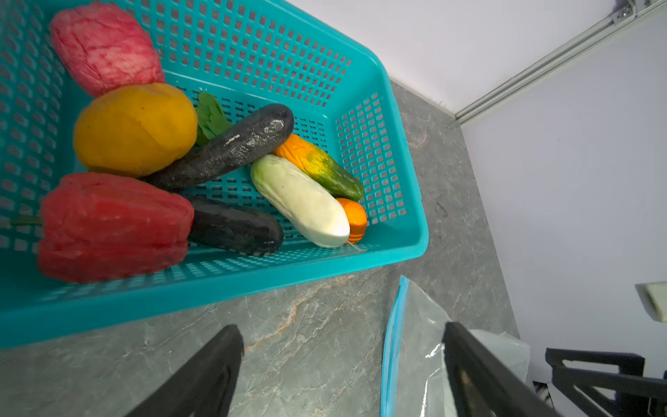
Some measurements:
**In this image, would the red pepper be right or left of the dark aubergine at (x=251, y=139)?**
left

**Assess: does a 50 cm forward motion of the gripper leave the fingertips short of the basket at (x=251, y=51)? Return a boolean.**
false

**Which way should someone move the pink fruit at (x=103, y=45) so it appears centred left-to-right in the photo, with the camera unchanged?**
right

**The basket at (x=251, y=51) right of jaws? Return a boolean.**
false

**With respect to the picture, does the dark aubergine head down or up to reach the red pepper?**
down

